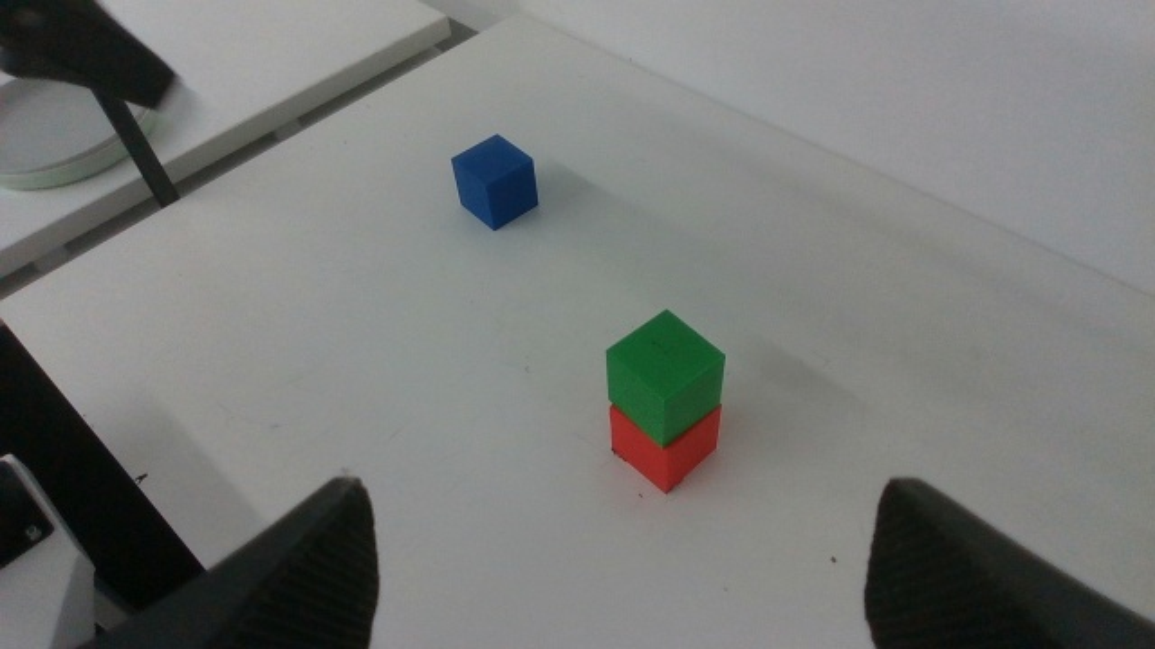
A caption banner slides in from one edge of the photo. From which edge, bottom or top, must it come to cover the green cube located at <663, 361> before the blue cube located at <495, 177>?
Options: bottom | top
bottom
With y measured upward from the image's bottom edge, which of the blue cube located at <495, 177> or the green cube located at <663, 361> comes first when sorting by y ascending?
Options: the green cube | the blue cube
the green cube
